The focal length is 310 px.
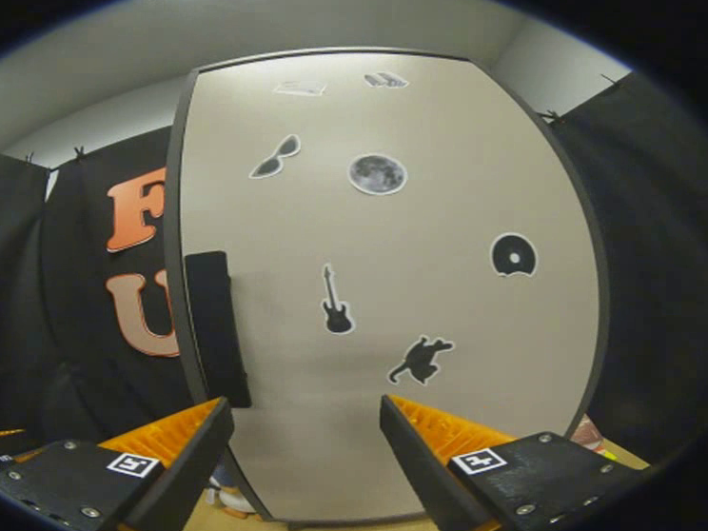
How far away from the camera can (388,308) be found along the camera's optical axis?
24.5 centimetres

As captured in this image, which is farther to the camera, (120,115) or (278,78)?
(120,115)

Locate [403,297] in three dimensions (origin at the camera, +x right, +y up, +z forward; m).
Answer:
(0.042, -0.029, 0.248)

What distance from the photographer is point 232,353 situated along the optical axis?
0.716 feet

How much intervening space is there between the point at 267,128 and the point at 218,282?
183 millimetres

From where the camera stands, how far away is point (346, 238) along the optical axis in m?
0.254

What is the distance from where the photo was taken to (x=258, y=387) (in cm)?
22.5

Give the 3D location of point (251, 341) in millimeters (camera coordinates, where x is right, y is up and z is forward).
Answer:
(-84, -71, 232)

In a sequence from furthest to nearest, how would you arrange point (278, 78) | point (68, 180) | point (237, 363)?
1. point (68, 180)
2. point (278, 78)
3. point (237, 363)

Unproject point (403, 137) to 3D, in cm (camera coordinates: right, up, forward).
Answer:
(5.5, 14.5, 27.8)

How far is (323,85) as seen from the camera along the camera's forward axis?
0.954 ft

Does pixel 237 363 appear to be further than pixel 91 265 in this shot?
No

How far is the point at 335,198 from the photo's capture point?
26.0 cm

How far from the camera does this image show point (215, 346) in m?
0.218

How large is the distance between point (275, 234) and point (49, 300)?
1.047 metres

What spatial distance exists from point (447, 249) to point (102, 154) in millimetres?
1135

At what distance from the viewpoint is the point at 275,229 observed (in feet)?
0.823

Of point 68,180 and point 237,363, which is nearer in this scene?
point 237,363

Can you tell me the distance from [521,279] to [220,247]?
0.910 ft

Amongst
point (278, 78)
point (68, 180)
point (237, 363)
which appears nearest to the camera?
point (237, 363)

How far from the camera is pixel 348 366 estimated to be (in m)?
0.235

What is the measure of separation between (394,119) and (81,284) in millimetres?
1065

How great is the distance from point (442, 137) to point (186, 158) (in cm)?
26.5
